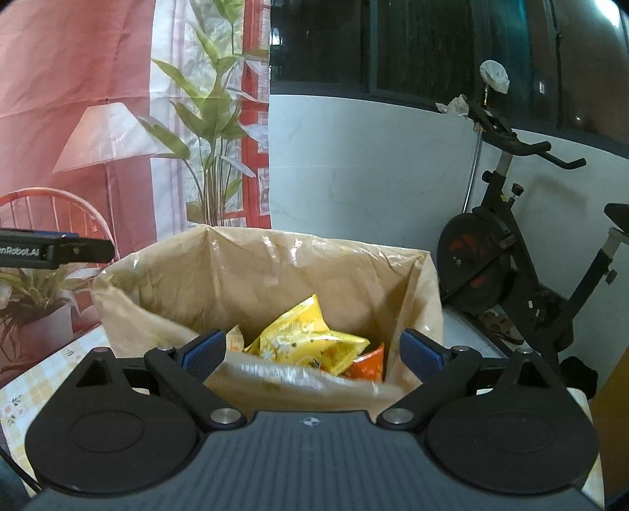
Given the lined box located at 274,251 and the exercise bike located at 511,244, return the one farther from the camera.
The exercise bike sits farther back.
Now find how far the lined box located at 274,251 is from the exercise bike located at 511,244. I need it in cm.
Close to 103.5 centimetres.
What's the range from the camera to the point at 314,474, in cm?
The depth is 4.0 centimetres.
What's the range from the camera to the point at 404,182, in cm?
Close to 130.3 centimetres.
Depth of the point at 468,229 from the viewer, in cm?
Roughly 118.2 centimetres from the viewpoint.
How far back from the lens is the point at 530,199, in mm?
1068 millimetres or so.
